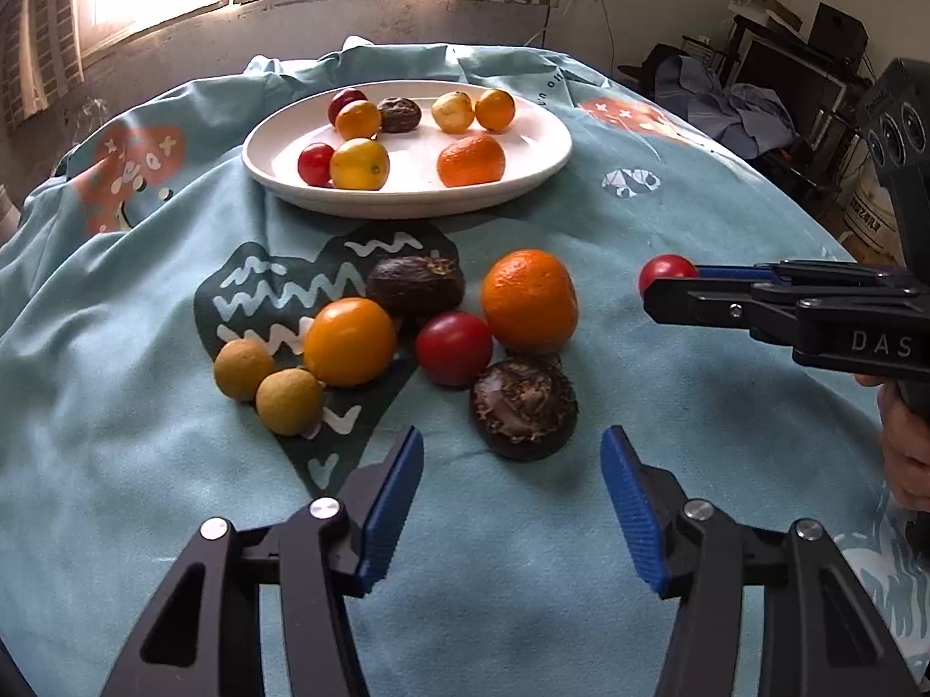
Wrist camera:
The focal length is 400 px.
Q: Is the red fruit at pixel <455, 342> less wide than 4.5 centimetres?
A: yes
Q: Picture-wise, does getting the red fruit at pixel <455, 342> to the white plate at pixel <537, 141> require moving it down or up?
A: up
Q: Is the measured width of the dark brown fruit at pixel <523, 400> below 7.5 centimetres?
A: yes
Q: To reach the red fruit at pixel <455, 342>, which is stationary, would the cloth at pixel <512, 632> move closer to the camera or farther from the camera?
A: farther
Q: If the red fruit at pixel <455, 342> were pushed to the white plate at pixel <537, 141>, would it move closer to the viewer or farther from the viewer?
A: farther
